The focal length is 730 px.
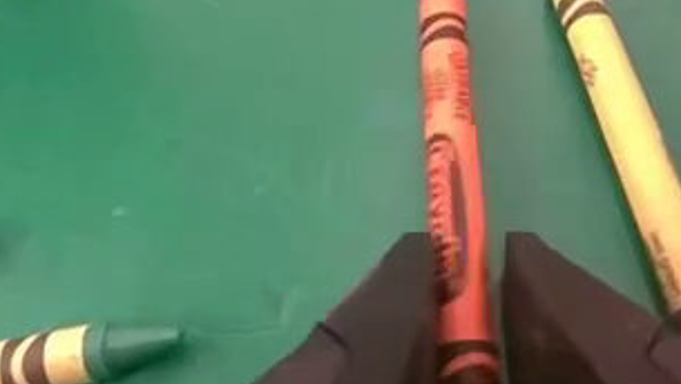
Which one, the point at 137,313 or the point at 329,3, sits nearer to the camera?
the point at 137,313

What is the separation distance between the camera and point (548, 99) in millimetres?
124

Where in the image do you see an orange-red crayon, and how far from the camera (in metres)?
(452, 179), 0.111 metres

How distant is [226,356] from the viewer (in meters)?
0.11

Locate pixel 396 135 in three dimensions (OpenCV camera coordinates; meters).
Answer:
(0.010, -0.010, 0.126)

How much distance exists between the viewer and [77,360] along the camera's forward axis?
108 mm

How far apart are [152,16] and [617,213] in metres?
0.10

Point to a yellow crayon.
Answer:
(639,168)

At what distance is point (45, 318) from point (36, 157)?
0.105ft

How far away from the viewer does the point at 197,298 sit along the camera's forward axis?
0.384 ft

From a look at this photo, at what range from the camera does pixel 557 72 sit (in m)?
0.13

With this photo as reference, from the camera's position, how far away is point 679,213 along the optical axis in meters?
0.10

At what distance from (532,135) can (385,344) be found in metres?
0.06

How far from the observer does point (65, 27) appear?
0.15 meters

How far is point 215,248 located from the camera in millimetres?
121

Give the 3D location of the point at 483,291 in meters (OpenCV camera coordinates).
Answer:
(0.020, 0.014, 0.103)

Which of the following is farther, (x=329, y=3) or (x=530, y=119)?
(x=329, y=3)

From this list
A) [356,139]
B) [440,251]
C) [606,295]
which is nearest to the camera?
[606,295]

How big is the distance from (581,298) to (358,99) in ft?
0.20
